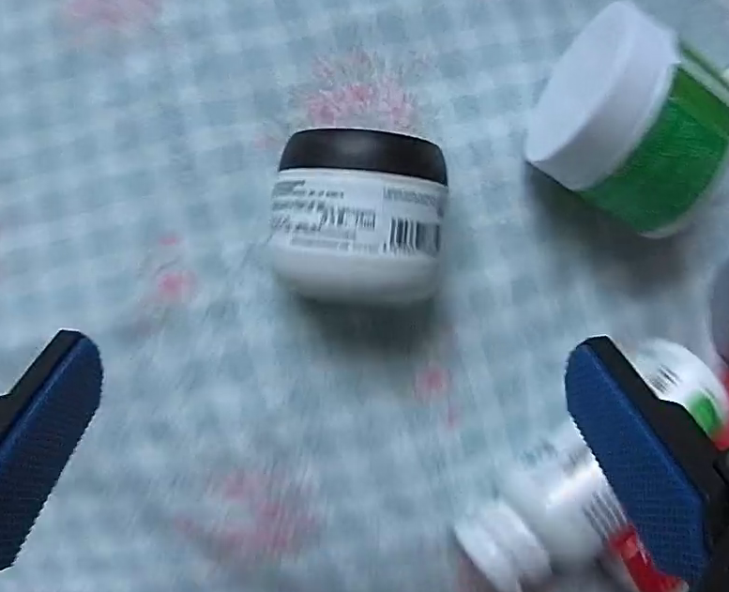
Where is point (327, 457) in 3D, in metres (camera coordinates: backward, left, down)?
(-0.221, 0.014, 0.064)

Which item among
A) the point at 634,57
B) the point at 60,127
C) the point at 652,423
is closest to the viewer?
the point at 652,423

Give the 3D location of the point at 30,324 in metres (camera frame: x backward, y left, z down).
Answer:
(-0.205, 0.133, 0.016)

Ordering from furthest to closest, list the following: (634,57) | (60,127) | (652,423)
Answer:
(60,127) → (634,57) → (652,423)

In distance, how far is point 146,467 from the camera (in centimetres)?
21.1

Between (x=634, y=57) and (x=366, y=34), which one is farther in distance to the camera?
(x=366, y=34)

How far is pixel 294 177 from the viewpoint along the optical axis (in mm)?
181

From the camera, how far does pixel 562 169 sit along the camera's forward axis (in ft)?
0.65

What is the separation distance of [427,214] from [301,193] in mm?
41

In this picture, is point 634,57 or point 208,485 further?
point 208,485

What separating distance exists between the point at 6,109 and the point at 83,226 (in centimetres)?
6.5

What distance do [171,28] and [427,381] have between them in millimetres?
179

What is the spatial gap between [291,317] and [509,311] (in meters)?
0.09

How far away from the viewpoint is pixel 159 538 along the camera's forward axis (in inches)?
8.32

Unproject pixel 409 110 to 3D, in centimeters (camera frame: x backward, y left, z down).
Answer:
(-22.5, -1.9, -7.5)

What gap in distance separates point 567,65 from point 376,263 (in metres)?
0.12

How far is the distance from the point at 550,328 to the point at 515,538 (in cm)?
8.8

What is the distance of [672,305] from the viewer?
0.791 ft

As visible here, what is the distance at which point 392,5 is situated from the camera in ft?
0.73

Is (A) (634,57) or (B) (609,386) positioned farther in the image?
(A) (634,57)

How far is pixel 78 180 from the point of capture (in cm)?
20.7

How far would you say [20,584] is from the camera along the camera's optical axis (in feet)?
0.66

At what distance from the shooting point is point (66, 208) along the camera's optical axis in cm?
20.7
